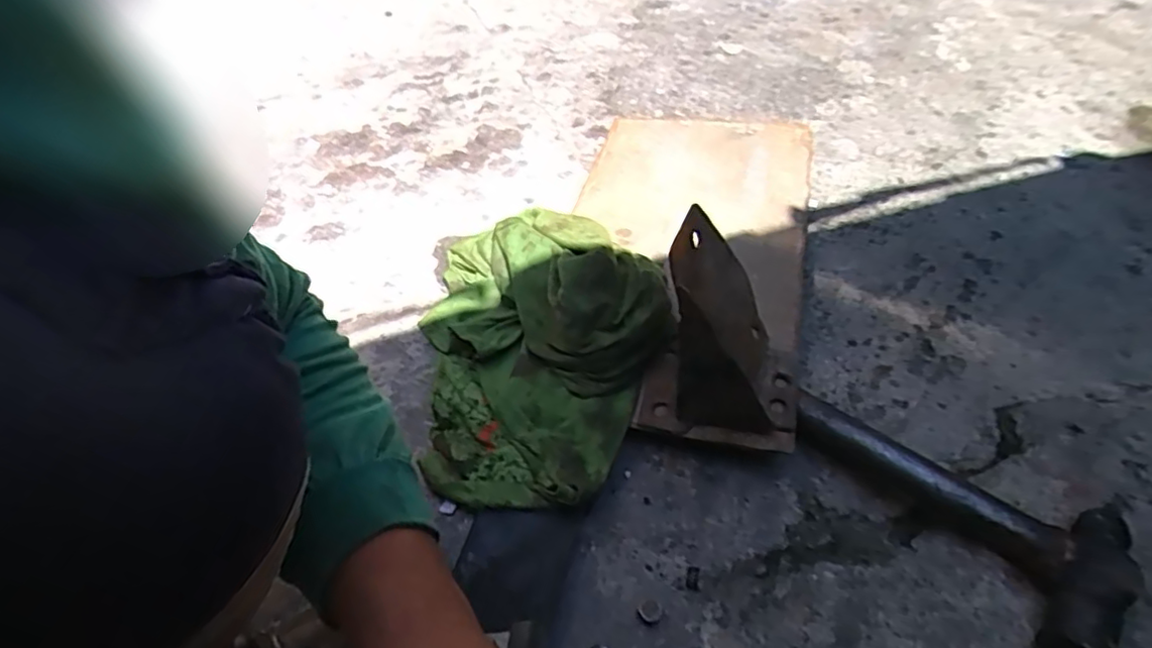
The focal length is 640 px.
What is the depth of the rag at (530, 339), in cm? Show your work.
Edges: (542, 208), (542, 507)
Physical size ~ 27.0 cm
Apparent size = 507 - 208 = 299 px
Depth = focal length * physical size / apparent size = 640 * 27.0 / 299 = 57.8 cm
